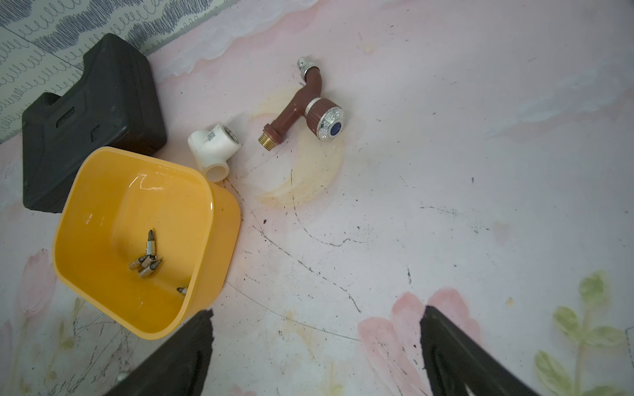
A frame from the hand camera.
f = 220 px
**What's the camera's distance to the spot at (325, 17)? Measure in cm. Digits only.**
29.8

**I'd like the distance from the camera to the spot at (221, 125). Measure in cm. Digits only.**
27.6

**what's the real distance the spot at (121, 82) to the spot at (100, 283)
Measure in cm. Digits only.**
25.6

